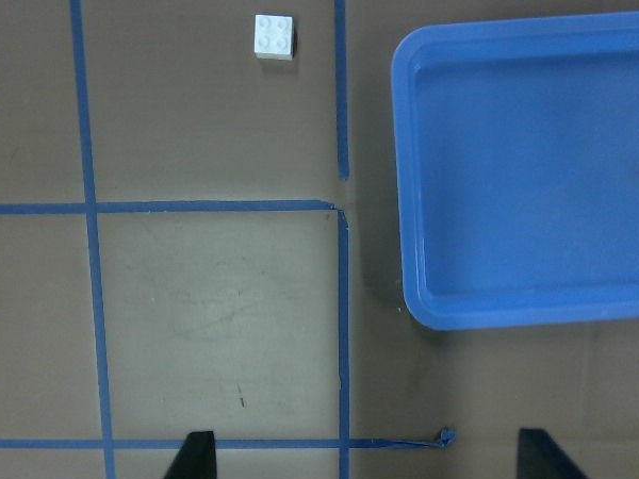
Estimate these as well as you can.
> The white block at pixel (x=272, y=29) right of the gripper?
nope
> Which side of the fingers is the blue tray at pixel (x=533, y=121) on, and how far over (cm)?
Compared with the fingertips, the blue tray at pixel (x=533, y=121) sits off to the side by 17cm to the right.
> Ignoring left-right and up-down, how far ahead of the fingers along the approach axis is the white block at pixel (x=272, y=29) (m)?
Measured along the approach axis, the fingertips are short of the white block at pixel (x=272, y=29) by 0.30m.
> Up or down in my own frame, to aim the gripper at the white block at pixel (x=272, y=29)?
In the gripper frame, the vertical direction toward the white block at pixel (x=272, y=29) is up.
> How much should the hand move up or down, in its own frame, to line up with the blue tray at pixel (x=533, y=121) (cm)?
The TCP, moving up or down in the gripper's own frame to center on the blue tray at pixel (x=533, y=121), needs to go 15cm up.
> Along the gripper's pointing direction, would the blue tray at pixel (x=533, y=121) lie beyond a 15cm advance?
yep
